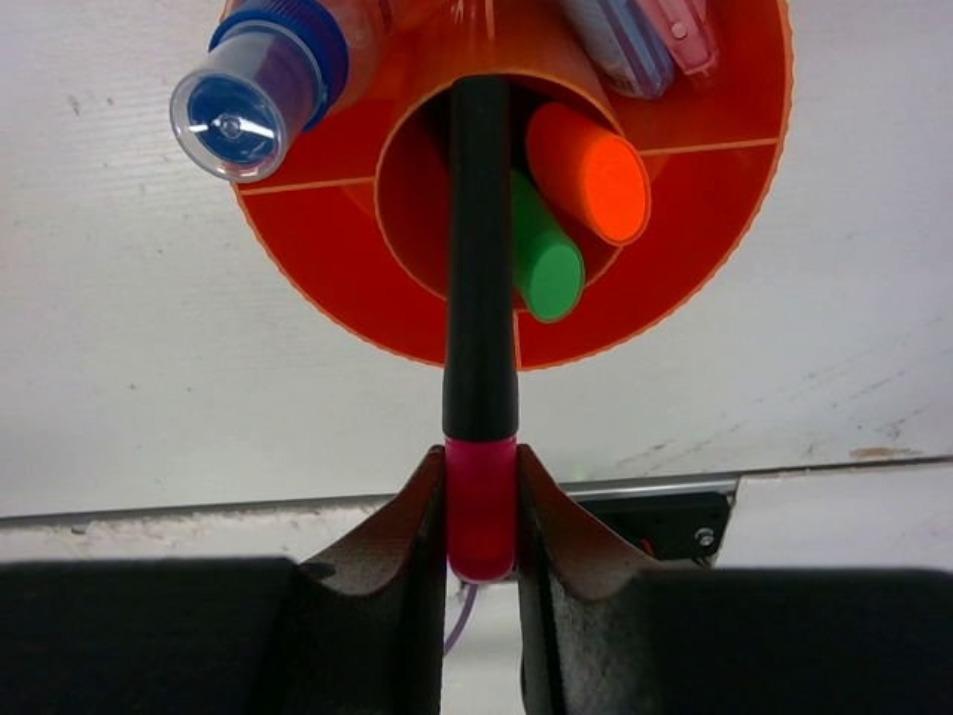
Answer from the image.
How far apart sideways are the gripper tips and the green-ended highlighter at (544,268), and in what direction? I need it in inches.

right 0.6 in

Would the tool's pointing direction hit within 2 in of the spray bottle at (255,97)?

no

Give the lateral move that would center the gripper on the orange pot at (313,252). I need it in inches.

left 2.2 in

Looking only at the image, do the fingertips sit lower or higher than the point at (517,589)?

higher

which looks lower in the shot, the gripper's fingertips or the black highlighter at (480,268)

the gripper's fingertips

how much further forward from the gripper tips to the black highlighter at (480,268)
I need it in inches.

0.5 in

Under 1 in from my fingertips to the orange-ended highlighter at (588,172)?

no

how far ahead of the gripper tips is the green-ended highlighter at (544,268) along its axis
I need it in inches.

0.9 in

